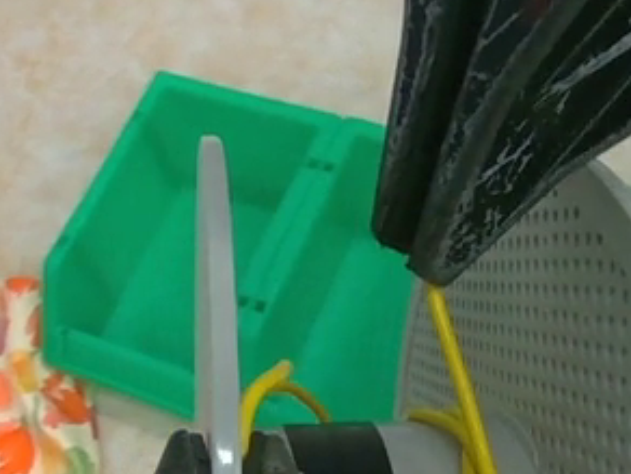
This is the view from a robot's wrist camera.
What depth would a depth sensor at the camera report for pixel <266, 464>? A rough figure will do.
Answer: 123 mm.
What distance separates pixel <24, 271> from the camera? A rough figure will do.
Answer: 599 mm.
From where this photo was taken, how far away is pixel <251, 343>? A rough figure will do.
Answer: 467 mm.
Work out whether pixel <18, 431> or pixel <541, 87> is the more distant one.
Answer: Pixel <18, 431>.
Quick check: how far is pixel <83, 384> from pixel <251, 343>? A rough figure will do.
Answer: 132 mm.
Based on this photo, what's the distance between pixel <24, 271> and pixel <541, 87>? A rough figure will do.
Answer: 512 mm.
